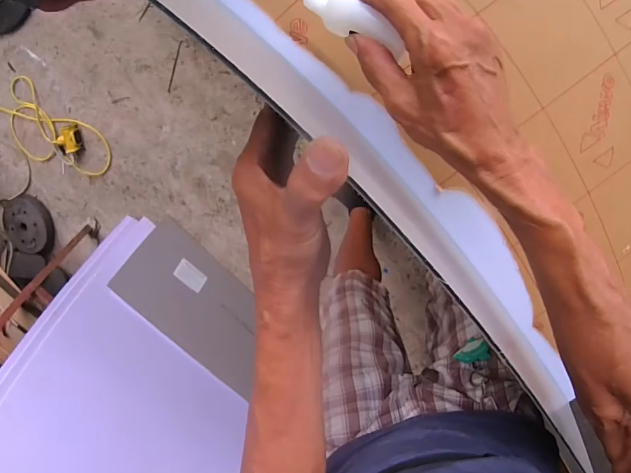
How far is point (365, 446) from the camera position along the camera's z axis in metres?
0.444

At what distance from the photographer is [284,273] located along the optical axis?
0.266 meters

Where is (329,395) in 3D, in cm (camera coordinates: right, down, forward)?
(2.2, 22.0, 56.8)

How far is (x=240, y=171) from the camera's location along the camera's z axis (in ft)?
0.906

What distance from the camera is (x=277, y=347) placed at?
29.0 cm

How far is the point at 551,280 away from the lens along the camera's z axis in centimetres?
26.2

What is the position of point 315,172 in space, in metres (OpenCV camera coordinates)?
(0.000, -0.032, 0.211)

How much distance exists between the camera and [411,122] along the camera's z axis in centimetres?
25.0

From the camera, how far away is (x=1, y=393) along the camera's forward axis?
0.691 metres

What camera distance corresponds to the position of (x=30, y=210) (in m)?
1.236

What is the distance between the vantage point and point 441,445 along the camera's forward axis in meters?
0.379
